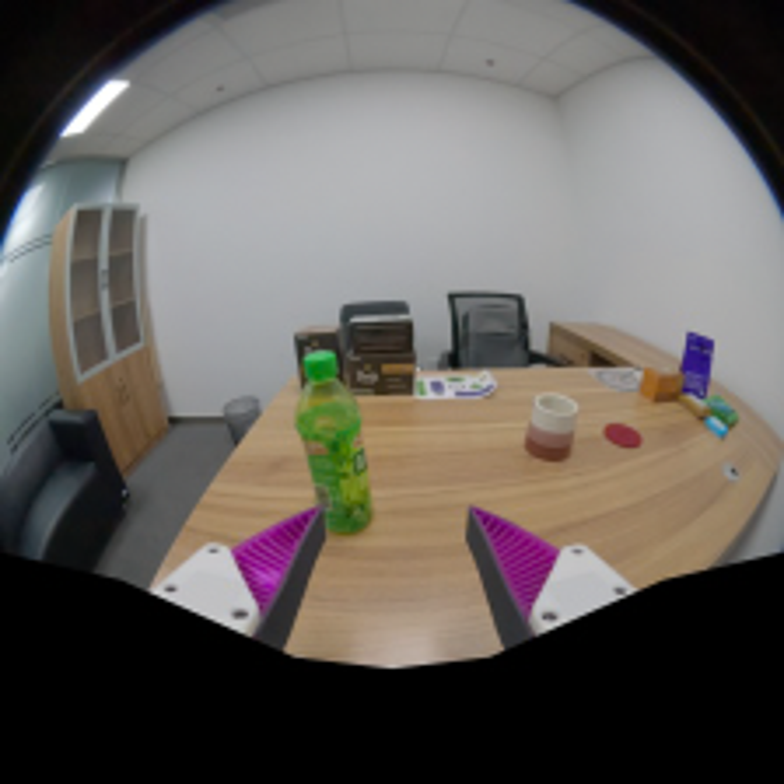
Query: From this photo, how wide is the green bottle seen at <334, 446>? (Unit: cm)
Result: approx. 5.2 centimetres
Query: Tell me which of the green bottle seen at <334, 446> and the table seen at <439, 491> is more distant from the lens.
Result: the table
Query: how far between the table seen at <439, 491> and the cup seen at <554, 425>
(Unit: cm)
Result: approx. 19.1 centimetres
